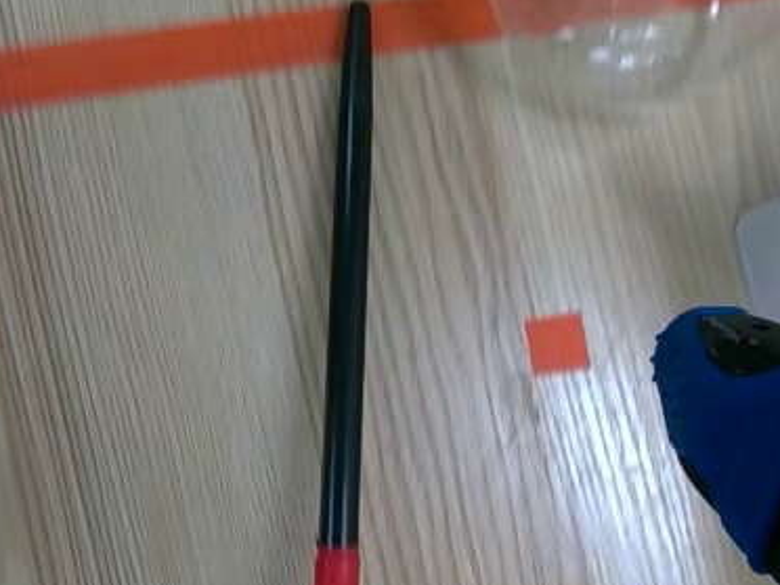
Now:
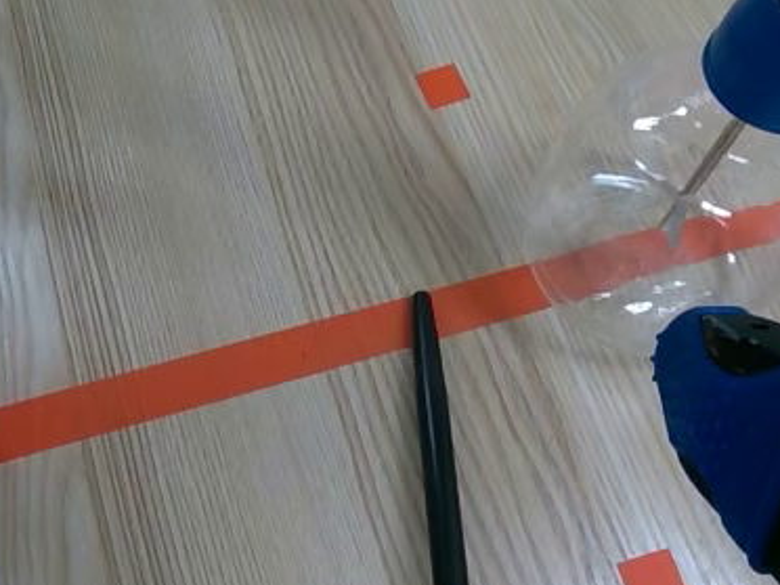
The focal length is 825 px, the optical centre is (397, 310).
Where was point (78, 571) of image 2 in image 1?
out of view
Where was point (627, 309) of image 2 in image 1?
[588, 56]
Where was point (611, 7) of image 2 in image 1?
out of view
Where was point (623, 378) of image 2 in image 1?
[569, 131]
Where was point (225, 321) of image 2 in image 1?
[130, 3]
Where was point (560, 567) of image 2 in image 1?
[466, 316]
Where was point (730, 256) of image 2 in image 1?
[714, 9]
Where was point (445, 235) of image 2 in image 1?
out of view
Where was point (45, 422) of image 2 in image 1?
out of view
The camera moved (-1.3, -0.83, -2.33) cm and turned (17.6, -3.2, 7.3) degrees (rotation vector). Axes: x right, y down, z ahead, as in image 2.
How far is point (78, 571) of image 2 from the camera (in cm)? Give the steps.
Match in image 1: out of view, so can't triangulate
Estimated depth ≈ 26.6 cm
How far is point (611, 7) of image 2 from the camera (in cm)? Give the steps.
Match in image 1: out of view, so can't triangulate
Estimated depth ≈ 38.3 cm
